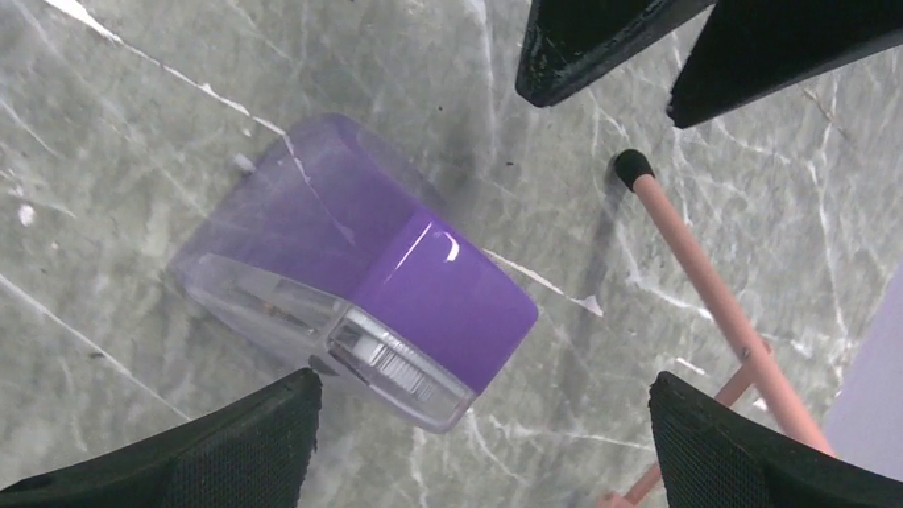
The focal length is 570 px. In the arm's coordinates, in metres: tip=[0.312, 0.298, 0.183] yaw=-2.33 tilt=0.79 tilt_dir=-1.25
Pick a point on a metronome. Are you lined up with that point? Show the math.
Metronome: pixel (384, 279)
Spot straight below the gripper: (353, 291)
Gap right in the image ≈ -0.029 m (measured in the arm's xy plane; from this camera angle, the point appears right of the landing spot)
Gap up in the image ≈ 0.032 m
Image right, in the arm's axes = (cos(yaw), sin(yaw)) = (cos(-2.33), sin(-2.33)) = (-0.688, -0.725)
Image up, in the arm's axes = (-sin(yaw), cos(yaw)) = (0.725, -0.688)
Move = gap right × image right + gap up × image up = -0.029 × (-0.688, -0.725) + 0.032 × (0.725, -0.688) = (0.043, -0.001) m
New position = tip + move = (0.312, 0.298) + (0.043, -0.001) = (0.355, 0.297) m
Distance to move = √(0.043² + (-0.001)²) = 0.043 m
Lined up (within 0.02 m)? 0.043 ≥ 0.02, so no
